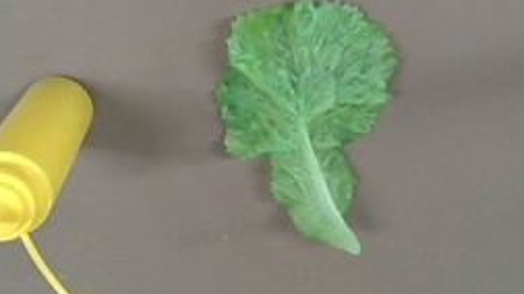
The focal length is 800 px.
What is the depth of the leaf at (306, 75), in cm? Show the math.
True size ≈ 13.7 cm
Edge pixels: (281, 202), (321, 1)
Size in the image = √((321 − 281)² + (202 − 1)²) = 205 px
Distance = focal length × true size ÷ size in the image = 800 × 13.7 ÷ 205 = 53.5 cm
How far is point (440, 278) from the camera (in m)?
0.579
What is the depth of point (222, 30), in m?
0.522
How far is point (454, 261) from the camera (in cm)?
57.6
